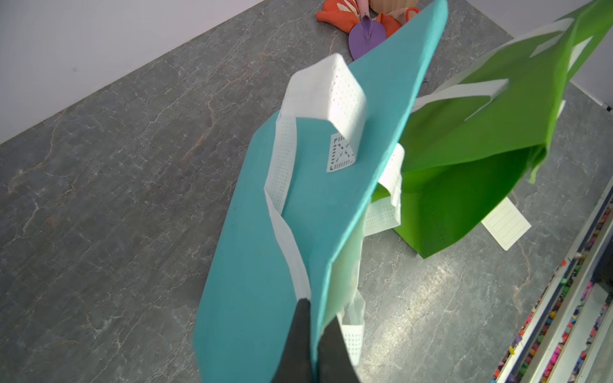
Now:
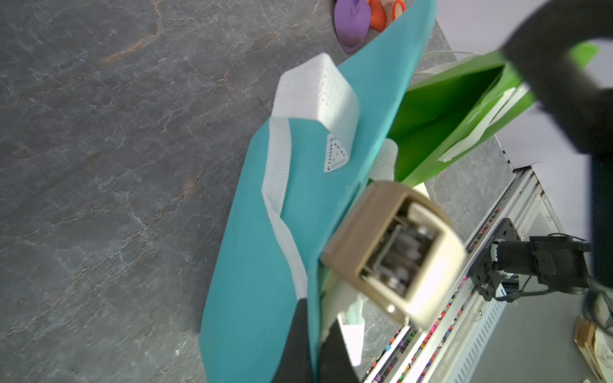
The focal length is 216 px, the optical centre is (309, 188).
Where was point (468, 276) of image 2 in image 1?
[595, 282]
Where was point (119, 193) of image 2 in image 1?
[205, 257]
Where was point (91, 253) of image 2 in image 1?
[194, 309]
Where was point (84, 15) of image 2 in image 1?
[167, 131]
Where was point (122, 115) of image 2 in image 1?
[198, 196]
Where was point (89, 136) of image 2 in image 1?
[181, 218]
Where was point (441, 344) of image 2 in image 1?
[573, 377]
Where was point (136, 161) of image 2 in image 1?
[213, 229]
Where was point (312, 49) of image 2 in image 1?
hidden
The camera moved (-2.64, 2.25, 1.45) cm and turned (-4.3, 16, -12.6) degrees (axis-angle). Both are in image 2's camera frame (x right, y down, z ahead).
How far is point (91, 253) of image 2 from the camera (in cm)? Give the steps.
In image 1: (194, 309)
Lens distortion: small, but non-square pixels can throw off triangulation
Depth ≈ 22.2 cm
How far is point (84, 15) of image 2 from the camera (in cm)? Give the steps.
In image 1: (167, 131)
Lens distortion: small, but non-square pixels can throw off triangulation
Depth ≈ 25.4 cm
